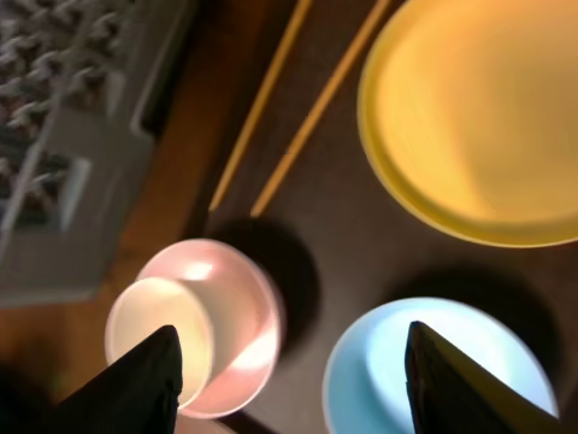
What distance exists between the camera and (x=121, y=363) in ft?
0.242

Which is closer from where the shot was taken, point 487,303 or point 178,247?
point 487,303

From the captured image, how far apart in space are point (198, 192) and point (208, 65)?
0.109 m

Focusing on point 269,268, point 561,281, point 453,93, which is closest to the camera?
point 561,281

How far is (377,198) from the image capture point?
0.910 feet

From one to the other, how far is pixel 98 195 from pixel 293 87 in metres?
0.179

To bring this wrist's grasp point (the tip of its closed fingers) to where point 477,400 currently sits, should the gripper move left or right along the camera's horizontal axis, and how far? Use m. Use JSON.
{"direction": "right", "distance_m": 0.031}

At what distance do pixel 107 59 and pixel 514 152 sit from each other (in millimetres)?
283

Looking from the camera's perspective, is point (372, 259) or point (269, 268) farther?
point (269, 268)

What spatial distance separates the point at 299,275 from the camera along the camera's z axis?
293 millimetres

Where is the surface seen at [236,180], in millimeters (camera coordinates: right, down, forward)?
(-42, -30, 315)

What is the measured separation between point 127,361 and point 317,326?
8.82 inches

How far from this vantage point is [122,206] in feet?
1.112

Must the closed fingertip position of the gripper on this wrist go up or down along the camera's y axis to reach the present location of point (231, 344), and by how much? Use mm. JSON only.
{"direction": "down", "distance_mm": 41}

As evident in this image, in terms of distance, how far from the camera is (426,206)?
26.0 cm

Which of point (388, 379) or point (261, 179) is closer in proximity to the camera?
point (388, 379)

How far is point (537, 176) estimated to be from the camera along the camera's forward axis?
0.244m

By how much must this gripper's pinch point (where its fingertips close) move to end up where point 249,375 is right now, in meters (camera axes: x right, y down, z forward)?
(-0.026, 0.075, 0.174)

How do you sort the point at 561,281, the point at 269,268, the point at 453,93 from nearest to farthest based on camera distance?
the point at 561,281, the point at 453,93, the point at 269,268

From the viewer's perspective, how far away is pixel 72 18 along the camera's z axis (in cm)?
36.4

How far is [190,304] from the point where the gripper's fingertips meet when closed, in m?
0.134

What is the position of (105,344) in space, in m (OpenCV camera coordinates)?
(-0.167, 0.115, 0.352)

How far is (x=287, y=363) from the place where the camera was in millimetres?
292

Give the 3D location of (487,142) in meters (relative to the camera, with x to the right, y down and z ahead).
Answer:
(0.129, -0.048, 0.255)

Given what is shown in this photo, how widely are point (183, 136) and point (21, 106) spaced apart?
0.602ft

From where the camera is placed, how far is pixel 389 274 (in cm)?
27.1

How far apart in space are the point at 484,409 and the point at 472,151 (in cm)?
22.9
